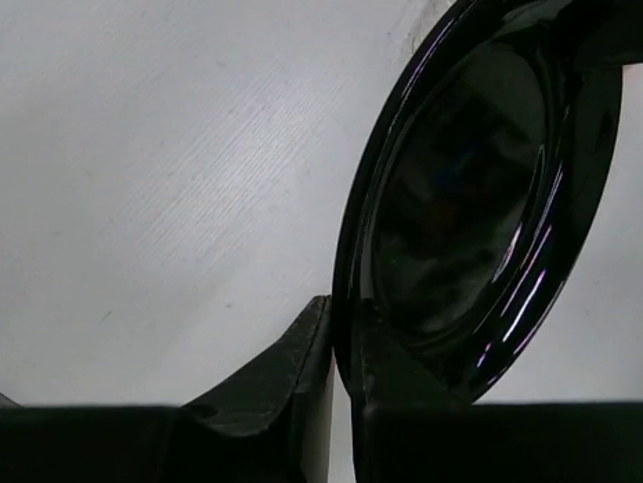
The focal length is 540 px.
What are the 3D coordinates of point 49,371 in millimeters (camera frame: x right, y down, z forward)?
(-177, 85, 364)

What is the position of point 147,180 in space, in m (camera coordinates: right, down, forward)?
(-0.124, -0.043, 0.397)

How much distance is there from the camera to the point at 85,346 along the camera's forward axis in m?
0.372

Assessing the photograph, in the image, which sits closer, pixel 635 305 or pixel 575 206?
pixel 575 206

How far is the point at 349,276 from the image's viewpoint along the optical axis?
0.133 m

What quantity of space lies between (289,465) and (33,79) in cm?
40.4

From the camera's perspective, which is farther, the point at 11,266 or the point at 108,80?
the point at 108,80

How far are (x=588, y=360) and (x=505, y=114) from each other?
35.4 centimetres

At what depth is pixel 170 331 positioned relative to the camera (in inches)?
15.17

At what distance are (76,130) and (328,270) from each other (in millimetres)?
204

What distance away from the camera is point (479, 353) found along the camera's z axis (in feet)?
0.669

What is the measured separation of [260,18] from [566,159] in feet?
1.002

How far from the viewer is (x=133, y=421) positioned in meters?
0.034

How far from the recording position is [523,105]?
0.187m

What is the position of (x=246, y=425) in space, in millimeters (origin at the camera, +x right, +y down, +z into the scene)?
(-9, 22, 65)

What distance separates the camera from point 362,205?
0.131 metres

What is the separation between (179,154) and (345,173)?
0.126 metres

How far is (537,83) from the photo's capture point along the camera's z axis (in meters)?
0.185

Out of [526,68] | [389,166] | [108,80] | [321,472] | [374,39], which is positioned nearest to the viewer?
[321,472]

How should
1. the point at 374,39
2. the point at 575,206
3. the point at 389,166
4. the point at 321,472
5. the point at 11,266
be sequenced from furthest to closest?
the point at 374,39 > the point at 11,266 > the point at 575,206 > the point at 389,166 > the point at 321,472

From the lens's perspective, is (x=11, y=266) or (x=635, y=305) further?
(x=635, y=305)

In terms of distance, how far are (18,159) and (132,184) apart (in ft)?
0.241

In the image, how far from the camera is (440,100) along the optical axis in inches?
6.34
